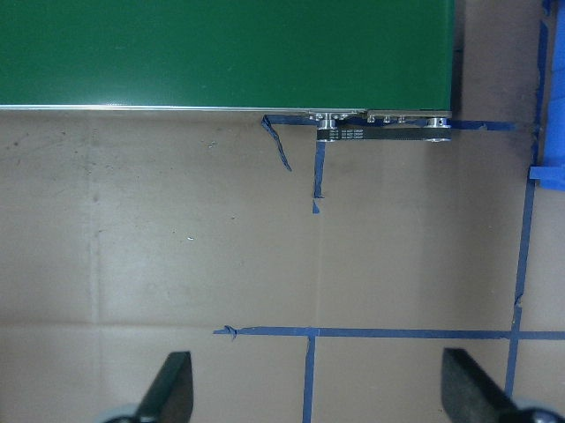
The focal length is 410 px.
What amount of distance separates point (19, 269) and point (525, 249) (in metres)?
0.577

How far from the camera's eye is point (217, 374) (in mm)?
482

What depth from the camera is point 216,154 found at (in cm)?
45.2

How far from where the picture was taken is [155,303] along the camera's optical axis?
1.543 ft

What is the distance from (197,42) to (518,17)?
1.128 feet

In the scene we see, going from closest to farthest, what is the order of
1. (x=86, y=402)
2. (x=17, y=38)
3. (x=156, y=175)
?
(x=17, y=38) < (x=156, y=175) < (x=86, y=402)

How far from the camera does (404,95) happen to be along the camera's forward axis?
37.7cm

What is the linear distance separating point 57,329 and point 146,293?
112mm

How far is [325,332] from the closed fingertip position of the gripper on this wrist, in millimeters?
331

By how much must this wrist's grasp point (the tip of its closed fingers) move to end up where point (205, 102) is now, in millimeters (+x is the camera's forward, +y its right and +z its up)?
(215, -84, 157)

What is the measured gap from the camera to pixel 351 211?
1.517 ft

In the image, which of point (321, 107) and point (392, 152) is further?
point (392, 152)

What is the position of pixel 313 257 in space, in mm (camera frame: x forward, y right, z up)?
(468, 34, -53)

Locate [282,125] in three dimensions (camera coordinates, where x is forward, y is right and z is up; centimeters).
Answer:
(45.0, -0.3, 9.4)

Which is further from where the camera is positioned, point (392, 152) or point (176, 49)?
point (392, 152)

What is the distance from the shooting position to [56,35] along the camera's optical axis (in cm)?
37.1

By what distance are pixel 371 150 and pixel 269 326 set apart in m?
0.232

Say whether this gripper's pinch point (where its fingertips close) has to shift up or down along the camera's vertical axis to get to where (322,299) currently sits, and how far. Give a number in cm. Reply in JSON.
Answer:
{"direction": "down", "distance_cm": 4.4}

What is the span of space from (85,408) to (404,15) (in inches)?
21.60

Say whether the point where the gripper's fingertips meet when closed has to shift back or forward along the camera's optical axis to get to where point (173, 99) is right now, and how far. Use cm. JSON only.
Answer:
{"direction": "forward", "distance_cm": 21.5}

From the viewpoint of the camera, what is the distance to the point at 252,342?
1.568ft

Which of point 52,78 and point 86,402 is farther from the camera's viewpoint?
point 86,402

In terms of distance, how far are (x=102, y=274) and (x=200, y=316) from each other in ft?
0.396

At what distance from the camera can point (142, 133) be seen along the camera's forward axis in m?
0.447

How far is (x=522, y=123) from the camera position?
1.492 feet

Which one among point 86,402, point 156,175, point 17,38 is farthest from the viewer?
point 86,402

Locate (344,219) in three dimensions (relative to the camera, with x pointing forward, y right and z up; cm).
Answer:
(46.4, 6.8, -0.9)
